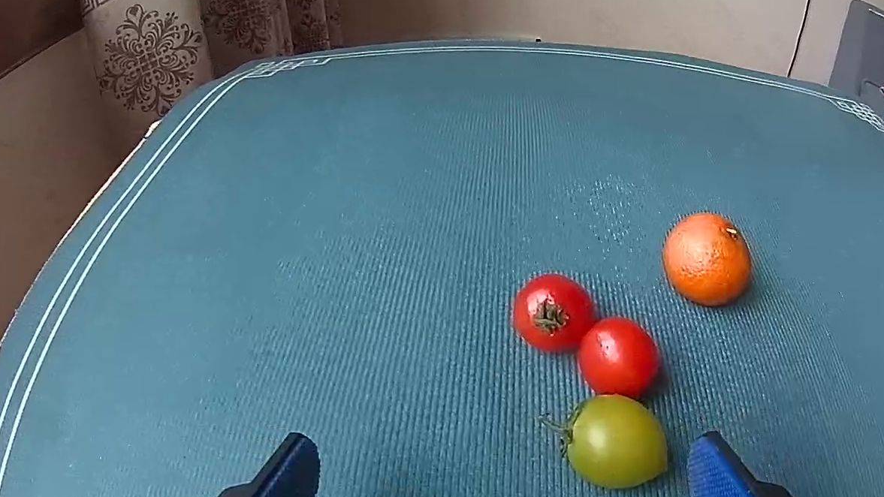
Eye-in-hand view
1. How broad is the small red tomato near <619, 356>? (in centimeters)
approx. 2.7 cm
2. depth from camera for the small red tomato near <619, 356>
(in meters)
approx. 0.144 m
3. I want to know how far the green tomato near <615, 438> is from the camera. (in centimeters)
approx. 12.3 cm
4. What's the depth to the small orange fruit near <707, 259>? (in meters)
approx. 0.170 m
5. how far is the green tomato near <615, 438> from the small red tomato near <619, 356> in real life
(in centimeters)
approx. 3.1 cm
